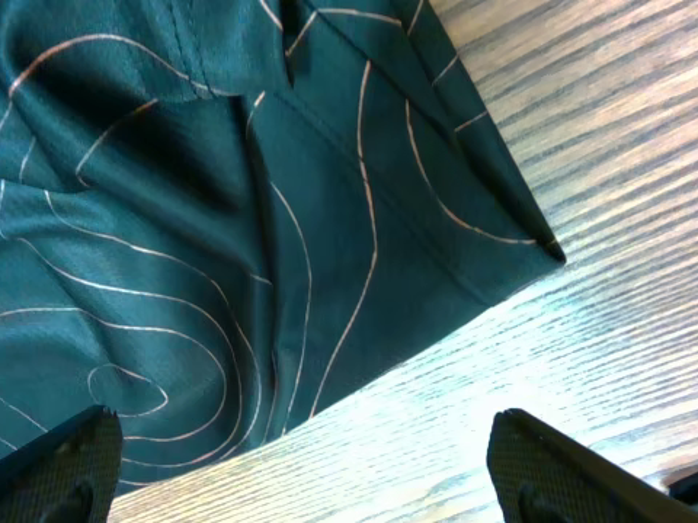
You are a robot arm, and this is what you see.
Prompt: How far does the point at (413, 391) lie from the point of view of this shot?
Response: 15.5 cm

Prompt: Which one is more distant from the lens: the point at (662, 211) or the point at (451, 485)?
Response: the point at (451, 485)

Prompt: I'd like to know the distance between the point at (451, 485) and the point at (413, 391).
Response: 4.9 cm

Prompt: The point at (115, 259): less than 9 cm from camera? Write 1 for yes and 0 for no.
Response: 0

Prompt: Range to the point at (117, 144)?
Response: 9.4 cm

